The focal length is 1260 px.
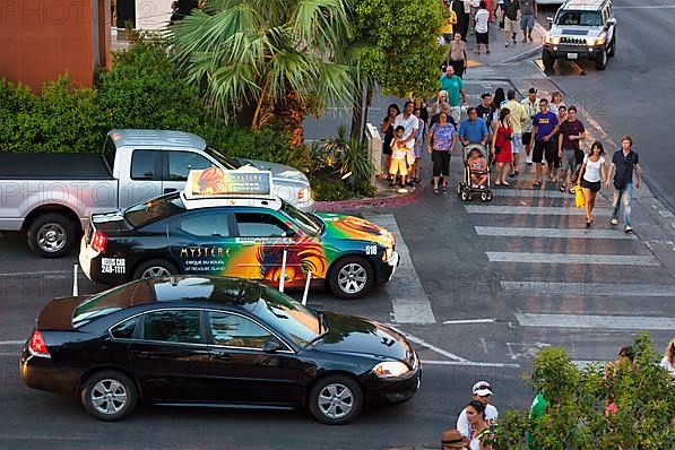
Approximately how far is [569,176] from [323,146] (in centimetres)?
464

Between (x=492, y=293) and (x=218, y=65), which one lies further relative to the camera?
(x=218, y=65)

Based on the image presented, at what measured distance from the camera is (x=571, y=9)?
34622mm

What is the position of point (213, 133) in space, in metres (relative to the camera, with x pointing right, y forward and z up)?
(-2.09, 21.22, 1.53)

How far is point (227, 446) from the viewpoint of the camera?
1234 centimetres

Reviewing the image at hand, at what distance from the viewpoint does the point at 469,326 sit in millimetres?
16265

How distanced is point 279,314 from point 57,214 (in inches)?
243

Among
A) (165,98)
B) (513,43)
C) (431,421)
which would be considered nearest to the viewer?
(431,421)

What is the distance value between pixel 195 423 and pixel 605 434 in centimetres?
576

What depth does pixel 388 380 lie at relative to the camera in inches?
506

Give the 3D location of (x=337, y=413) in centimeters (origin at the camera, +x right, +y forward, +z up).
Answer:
(0, 1288, -193)

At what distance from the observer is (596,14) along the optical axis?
34497 mm

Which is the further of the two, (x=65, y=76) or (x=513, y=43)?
(x=513, y=43)

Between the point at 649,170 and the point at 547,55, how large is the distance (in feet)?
31.0

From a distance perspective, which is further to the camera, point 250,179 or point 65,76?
point 65,76

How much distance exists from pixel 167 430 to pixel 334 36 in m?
10.5

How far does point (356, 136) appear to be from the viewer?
74.5 feet

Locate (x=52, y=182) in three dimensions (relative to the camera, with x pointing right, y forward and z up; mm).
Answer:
(-4029, 17814, 600)

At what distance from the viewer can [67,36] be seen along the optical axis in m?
21.4

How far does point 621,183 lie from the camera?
67.0 ft

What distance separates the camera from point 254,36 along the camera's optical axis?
68.4 ft

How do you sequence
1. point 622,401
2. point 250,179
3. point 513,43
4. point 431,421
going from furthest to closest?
point 513,43 > point 250,179 > point 431,421 > point 622,401

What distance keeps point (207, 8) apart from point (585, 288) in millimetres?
8564
